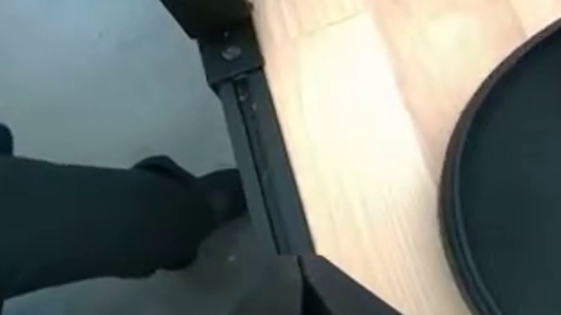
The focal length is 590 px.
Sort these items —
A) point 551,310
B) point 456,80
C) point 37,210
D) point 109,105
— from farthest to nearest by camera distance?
1. point 109,105
2. point 37,210
3. point 456,80
4. point 551,310

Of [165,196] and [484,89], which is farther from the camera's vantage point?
[165,196]

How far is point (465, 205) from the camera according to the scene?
0.168 m

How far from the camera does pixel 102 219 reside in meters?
0.620

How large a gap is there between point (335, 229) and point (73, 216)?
1.495ft

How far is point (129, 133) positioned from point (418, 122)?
991mm

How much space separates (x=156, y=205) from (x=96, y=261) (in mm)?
106

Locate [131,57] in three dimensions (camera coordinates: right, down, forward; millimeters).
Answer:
(-309, -206, 1193)

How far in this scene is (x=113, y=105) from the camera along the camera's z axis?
3.818ft

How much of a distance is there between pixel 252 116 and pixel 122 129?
3.169 ft

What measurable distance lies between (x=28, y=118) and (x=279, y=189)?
1143 mm

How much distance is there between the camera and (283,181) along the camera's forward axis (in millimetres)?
210

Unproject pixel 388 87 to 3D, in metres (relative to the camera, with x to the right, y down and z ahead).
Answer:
(0.038, -0.024, 0.212)

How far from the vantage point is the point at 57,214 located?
1.899 ft

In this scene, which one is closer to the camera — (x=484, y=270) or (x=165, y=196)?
(x=484, y=270)

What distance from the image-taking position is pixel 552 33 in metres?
0.178

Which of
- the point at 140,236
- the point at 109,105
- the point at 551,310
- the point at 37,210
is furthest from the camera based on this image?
the point at 109,105

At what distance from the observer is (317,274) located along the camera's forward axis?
9.5 cm

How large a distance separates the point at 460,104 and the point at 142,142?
972 millimetres

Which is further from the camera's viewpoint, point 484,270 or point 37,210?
point 37,210

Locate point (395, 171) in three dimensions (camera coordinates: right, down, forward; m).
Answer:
(0.038, 0.005, 0.202)

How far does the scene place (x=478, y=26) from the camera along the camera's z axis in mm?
212

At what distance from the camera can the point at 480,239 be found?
0.538ft
